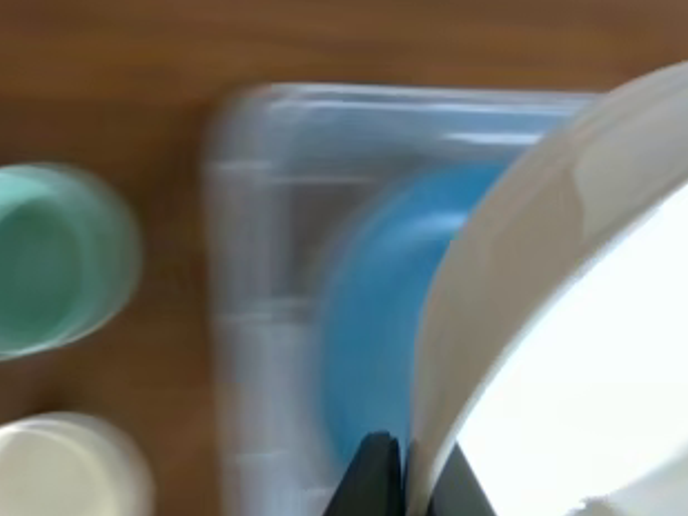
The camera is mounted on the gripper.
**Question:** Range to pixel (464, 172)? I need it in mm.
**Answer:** 363 millimeters.

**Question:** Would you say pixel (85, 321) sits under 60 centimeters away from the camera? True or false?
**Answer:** True.

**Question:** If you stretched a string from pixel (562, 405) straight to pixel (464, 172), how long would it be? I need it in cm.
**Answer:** 23 centimeters.

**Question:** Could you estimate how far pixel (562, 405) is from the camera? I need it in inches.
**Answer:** 6 inches.

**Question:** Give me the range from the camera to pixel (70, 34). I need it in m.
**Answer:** 0.39 meters.

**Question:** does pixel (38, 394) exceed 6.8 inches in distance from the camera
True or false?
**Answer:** True.

